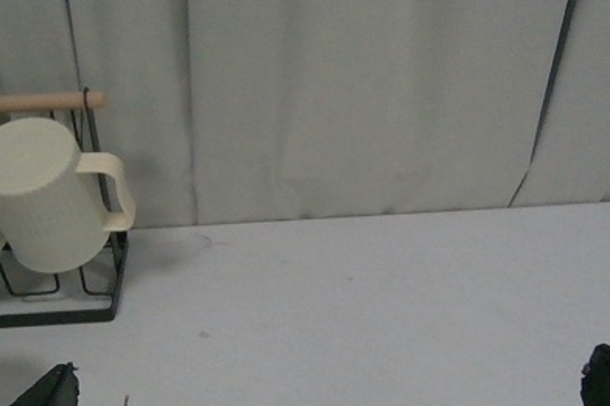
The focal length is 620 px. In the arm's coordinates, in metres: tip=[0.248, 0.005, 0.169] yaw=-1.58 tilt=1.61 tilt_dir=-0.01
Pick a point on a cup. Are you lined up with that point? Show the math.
Cup: pixel (33, 178)
Where the gripper would land if lowered vertically: below the image
Offset right in the image: about -0.162 m
Offset up in the image: about 0.310 m
Image right, in the arm's axes = (cos(yaw), sin(yaw)) = (cos(-1.58), sin(-1.58)) = (-0.009, -1.000)
Image up, in the arm's axes = (-sin(yaw), cos(yaw)) = (1.000, -0.009)
Move = offset right * image right + offset up * image up = -0.162 * (-0.009, -1.000) + 0.310 * (1.000, -0.009) = (0.311, 0.159) m
Goal = tip + move = (0.248, 0.005) + (0.311, 0.159) = (0.559, 0.164) m
Distance to move = sqrt(0.311^2 + 0.159^2) = 0.349 m
Lined up (within 0.02 m)? 0.349 >= 0.02, so no
